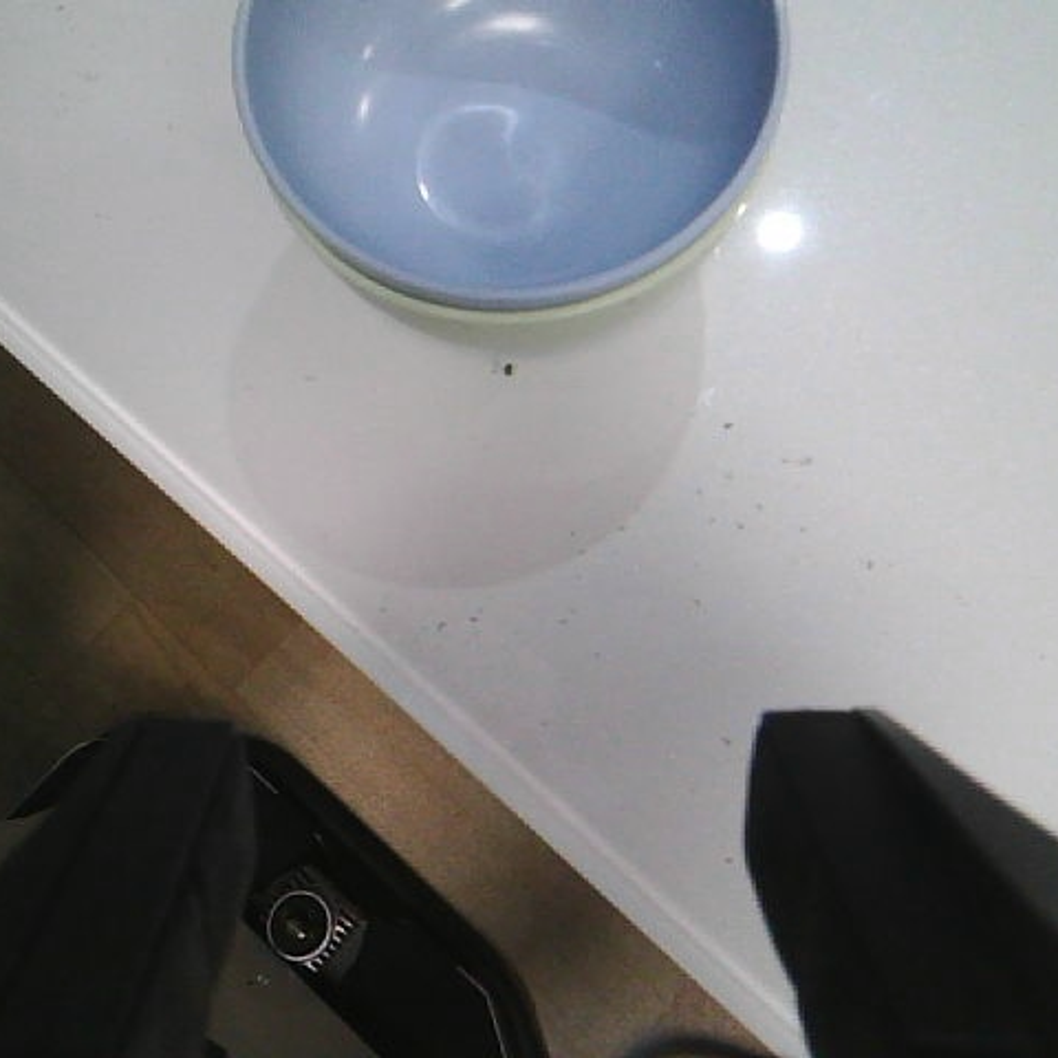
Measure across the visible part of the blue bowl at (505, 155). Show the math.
Physical size ~ 12.4 cm
Edges: (256, 155), (759, 155)
Apparent size = 759 - 256 = 503 px
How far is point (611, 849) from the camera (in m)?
0.280
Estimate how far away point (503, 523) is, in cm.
31.0
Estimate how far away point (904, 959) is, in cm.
8.2
